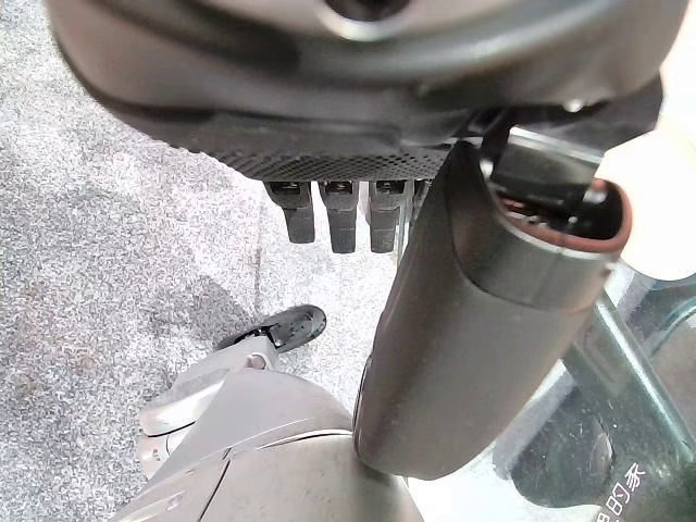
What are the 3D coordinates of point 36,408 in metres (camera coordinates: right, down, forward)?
(-0.459, 0.189, 0.457)

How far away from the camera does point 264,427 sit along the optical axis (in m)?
0.141

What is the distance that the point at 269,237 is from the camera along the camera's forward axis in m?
0.589

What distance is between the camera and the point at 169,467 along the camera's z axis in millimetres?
142

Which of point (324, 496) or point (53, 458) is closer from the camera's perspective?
point (324, 496)

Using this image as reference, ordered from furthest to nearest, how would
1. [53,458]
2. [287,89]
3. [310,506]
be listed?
1. [53,458]
2. [310,506]
3. [287,89]

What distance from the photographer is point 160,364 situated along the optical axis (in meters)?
0.508

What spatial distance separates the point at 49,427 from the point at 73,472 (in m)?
0.071

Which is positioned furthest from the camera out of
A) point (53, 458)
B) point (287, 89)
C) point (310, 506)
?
point (53, 458)

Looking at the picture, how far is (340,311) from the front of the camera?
607mm

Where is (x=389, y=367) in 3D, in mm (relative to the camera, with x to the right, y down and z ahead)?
(6, 21, 73)

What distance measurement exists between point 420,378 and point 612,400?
1.264ft

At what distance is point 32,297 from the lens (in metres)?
0.473

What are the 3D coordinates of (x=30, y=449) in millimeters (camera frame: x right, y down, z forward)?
(-462, 244, 449)

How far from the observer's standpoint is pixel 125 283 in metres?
0.514

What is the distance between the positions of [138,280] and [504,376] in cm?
59.4

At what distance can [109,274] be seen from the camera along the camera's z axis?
50.8 centimetres

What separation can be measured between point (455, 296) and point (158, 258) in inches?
23.25

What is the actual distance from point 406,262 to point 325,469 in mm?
78

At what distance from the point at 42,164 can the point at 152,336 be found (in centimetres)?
31.4

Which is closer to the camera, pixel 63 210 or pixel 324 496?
pixel 324 496

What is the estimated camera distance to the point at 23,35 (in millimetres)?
516
